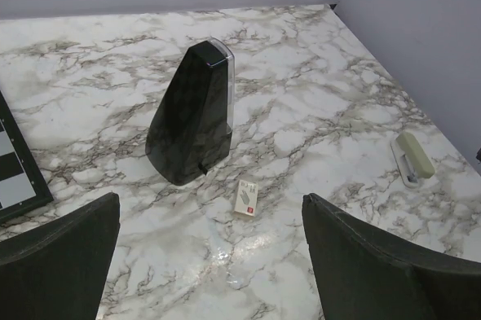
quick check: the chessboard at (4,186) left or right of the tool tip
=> Left.
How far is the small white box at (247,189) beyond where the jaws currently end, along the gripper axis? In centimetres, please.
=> 19.2 cm.
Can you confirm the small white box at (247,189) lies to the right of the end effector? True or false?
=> True.
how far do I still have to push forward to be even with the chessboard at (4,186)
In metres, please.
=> 0.140 m.
